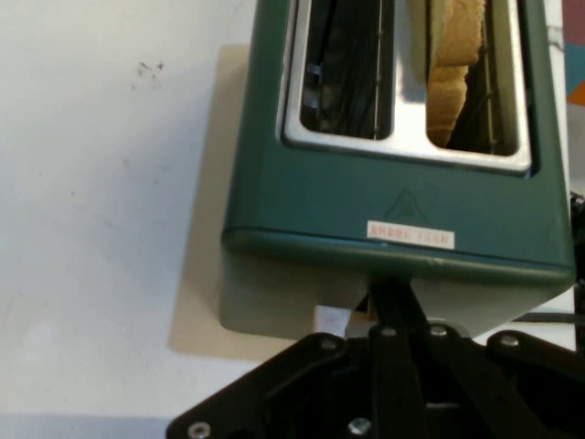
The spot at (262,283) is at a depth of 0.218m.
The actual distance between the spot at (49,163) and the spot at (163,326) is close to 0.131m.
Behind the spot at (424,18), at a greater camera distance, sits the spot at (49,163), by 0.129m.
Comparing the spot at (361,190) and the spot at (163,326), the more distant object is the spot at (163,326).
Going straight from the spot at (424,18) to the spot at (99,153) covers 0.229m.
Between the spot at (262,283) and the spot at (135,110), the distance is 0.212m.
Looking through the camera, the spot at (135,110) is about 0.378m away.
